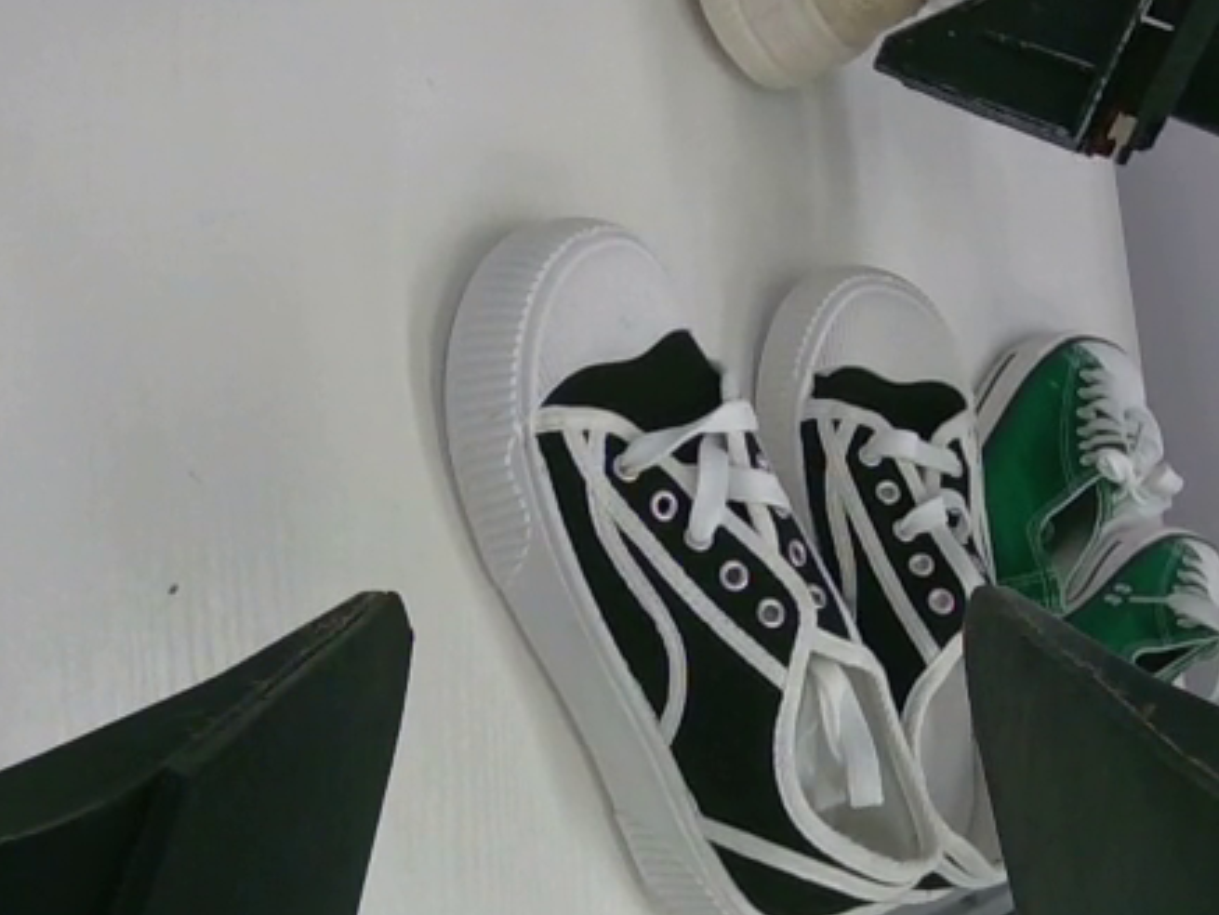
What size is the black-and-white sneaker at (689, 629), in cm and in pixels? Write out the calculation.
Actual size ≈ 23.0 cm
Endpoints: (498, 246), (831, 913)
Size in the image = √((831 - 498)² + (913 - 246)²) = 746 px
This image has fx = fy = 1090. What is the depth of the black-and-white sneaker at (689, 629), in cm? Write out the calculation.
Depth = focal length · actual size / size in the image = 1090 · 23.0 / 746 = 33.6 cm
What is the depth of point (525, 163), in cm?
37.5
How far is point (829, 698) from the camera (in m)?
0.334
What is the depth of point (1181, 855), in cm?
8.3
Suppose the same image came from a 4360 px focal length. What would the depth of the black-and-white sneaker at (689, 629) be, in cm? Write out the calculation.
Depth = focal length · actual size / size in the image = 4360 · 23.0 / 746 = 134.4 cm
